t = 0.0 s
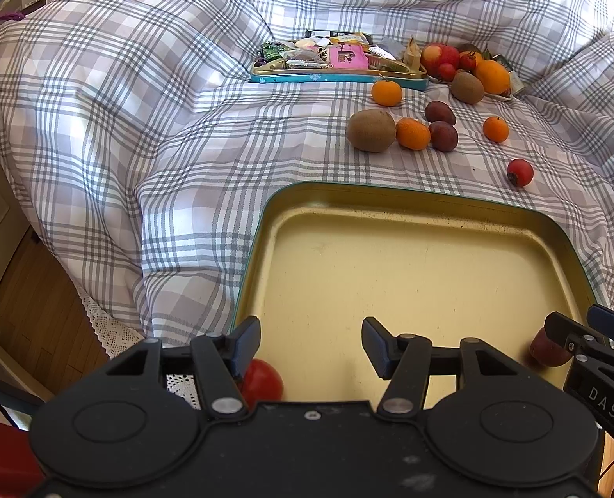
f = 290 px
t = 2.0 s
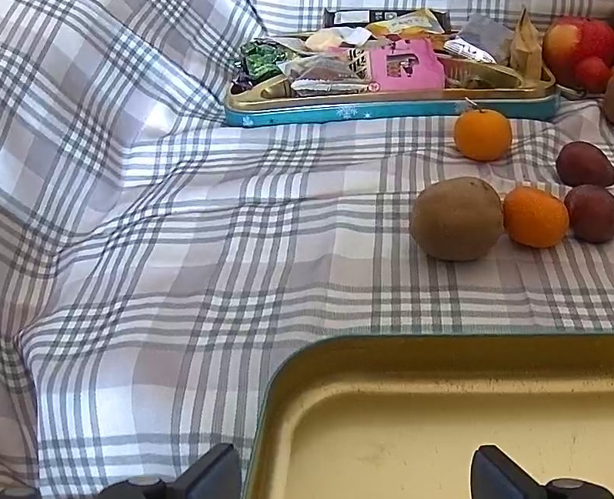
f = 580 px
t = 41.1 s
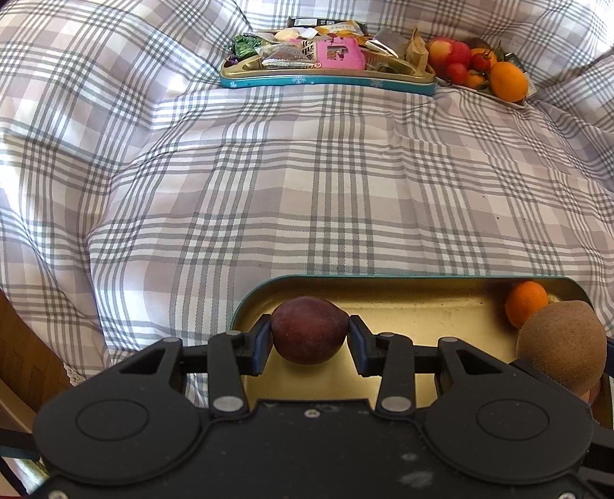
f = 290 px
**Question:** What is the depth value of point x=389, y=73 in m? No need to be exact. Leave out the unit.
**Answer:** 0.32

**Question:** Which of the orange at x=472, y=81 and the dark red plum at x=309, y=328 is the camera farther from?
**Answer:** orange

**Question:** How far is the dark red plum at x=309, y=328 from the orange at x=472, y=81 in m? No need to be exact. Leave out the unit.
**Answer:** 0.44

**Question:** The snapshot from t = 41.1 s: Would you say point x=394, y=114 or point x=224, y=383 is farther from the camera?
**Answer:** point x=394, y=114

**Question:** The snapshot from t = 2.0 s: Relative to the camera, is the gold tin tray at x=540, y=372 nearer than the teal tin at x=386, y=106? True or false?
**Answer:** True

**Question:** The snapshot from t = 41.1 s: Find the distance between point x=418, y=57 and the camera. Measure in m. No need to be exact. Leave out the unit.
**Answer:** 0.31

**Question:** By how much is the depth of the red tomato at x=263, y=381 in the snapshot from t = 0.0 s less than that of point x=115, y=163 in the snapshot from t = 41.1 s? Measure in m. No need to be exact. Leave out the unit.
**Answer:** 0.13

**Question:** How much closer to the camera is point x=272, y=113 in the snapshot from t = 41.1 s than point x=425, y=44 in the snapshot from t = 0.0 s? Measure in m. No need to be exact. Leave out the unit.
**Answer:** 0.18

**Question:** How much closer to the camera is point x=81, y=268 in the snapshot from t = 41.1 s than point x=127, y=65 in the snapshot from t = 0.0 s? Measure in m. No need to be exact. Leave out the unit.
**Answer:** 0.05

